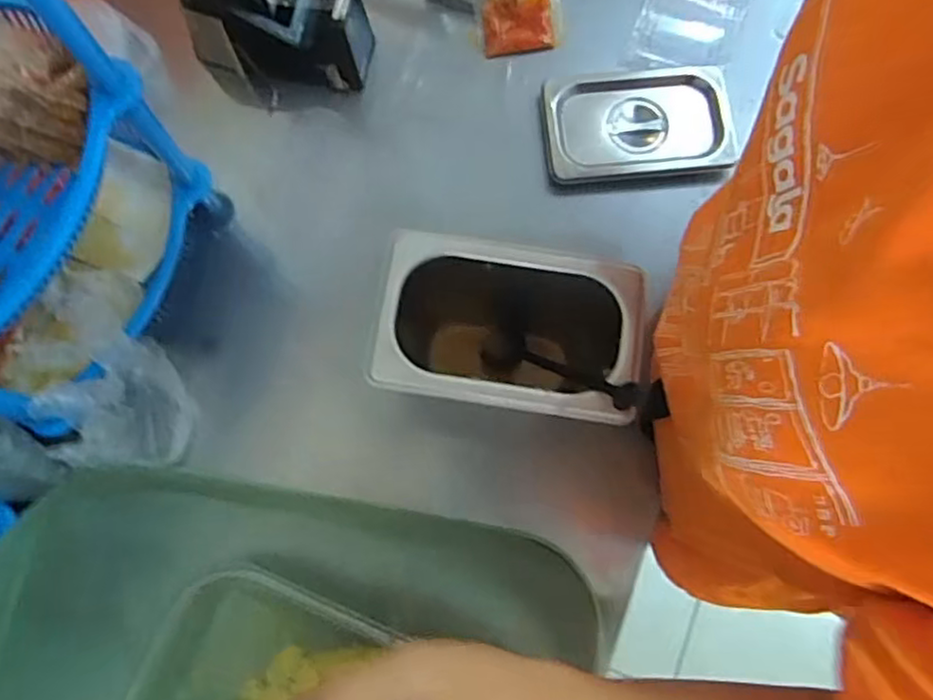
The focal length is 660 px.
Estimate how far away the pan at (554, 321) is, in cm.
50.9
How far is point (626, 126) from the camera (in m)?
0.607
